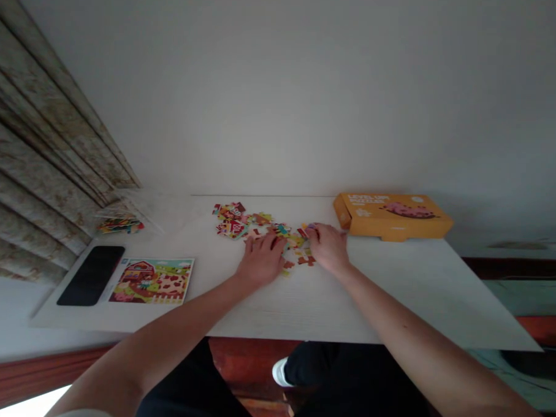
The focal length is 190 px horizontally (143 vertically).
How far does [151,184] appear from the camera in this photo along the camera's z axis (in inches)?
20.60

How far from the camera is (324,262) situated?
16.76 inches

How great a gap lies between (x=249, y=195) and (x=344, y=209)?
27.0 cm

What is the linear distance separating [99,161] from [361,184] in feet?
2.518

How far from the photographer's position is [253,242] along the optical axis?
0.477 m

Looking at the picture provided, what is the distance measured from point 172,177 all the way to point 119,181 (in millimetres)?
149

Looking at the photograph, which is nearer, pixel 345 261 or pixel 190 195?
pixel 345 261

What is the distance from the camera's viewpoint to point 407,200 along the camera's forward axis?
1.952 feet

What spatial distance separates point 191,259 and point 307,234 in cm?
28.8

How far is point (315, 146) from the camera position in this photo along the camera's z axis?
0.652 meters

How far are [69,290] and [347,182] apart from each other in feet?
2.718

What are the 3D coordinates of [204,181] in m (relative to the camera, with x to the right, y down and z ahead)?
(-0.232, -0.114, 0.566)

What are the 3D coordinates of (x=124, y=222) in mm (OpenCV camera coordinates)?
(-411, 49, 442)

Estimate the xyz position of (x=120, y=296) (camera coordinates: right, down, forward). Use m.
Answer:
(-0.324, 0.243, 0.337)

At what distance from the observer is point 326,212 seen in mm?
633

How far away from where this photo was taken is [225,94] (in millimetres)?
577

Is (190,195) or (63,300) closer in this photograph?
(63,300)

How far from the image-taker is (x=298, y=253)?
18.89 inches

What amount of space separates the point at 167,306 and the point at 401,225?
1.886ft

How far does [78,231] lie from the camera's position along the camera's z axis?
1.182 ft

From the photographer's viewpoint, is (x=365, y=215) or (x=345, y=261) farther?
(x=365, y=215)
